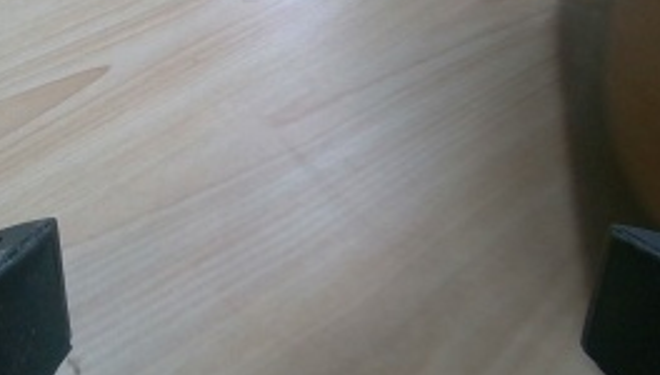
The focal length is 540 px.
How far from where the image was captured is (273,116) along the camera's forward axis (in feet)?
0.634

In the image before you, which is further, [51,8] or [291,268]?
[51,8]

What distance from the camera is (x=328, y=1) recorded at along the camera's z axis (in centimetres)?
22.8

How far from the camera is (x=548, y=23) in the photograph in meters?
0.244

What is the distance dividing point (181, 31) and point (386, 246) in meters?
0.113

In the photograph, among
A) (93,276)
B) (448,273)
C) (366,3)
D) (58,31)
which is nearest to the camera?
(93,276)

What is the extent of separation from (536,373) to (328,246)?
0.072m

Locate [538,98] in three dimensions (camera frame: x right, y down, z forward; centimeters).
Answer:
(7.9, -3.4, 22.0)

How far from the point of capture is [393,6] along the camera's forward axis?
9.18 inches

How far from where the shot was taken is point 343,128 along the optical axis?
7.71 inches

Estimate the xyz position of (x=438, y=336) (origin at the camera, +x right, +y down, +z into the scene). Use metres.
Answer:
(0.032, 0.045, 0.163)

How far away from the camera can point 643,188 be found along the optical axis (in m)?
0.202

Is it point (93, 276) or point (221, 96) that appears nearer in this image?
point (93, 276)

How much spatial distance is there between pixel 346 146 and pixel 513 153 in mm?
62

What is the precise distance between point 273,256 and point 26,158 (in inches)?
3.41

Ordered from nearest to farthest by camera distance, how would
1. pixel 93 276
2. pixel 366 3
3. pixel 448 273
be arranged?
pixel 93 276 → pixel 448 273 → pixel 366 3

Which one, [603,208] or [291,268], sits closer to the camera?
[291,268]

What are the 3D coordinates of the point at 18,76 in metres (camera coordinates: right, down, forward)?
(-0.110, -0.039, 0.182)

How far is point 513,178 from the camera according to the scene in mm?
198

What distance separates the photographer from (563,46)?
9.36 inches

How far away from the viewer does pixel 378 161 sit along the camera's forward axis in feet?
0.628

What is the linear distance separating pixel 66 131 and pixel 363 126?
0.103m
